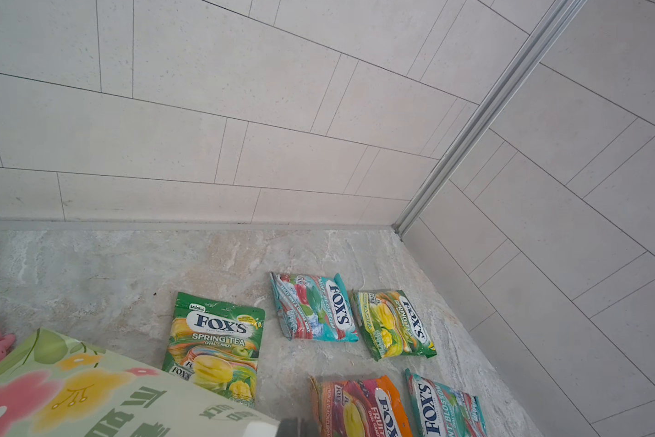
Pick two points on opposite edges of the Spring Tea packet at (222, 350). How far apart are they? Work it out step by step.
Physical size ~ 12.1 cm
Edges: (169, 340), (258, 358)
Apparent size = sqrt((258 - 169)**2 + (358 - 340)**2) = 91 px
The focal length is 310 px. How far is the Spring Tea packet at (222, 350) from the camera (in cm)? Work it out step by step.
Depth = focal length * physical size / apparent size = 310 * 12.1 / 91 = 41.2 cm
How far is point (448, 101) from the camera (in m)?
0.652
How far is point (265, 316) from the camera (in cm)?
49.7
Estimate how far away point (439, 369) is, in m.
0.584
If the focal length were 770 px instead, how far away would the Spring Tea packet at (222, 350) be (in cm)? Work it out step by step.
Depth = focal length * physical size / apparent size = 770 * 12.1 / 91 = 102.4 cm
